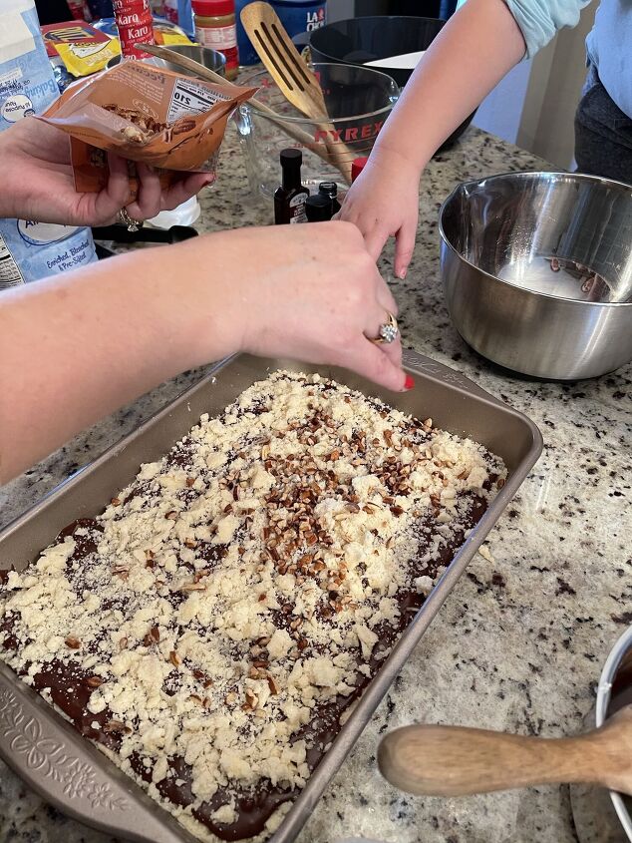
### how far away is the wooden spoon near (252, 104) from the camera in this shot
96.4 cm.

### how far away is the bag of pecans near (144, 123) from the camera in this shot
71.4 cm.

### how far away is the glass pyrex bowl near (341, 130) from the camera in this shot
97.0 cm.

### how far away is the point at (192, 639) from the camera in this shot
66.8 cm.

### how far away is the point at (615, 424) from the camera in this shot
80.0 cm.

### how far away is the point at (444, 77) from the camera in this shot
81.2 cm.

